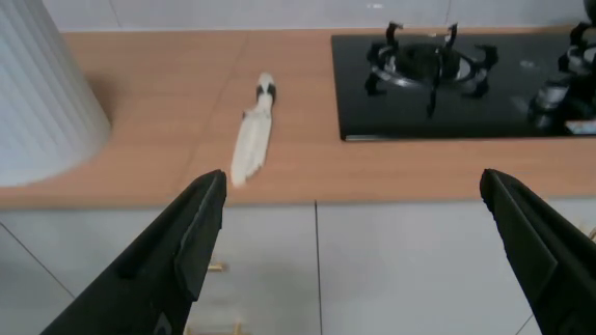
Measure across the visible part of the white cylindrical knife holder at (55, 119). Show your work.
Real size ≈ 16.6 cm
Edges: (55, 26), (55, 175)
Apparent size = 175 − 26 = 149 px
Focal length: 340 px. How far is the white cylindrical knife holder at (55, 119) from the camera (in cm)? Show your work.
Distance from the camera = focal length × real size ÷ apparent size = 340 × 16.6 ÷ 149 = 37.9 cm
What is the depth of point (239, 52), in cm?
67.3
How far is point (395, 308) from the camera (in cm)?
64.6
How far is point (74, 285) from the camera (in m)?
0.53
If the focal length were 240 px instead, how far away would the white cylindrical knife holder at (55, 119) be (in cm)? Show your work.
Distance from the camera = focal length × real size ÷ apparent size = 240 × 16.6 ÷ 149 = 26.7 cm
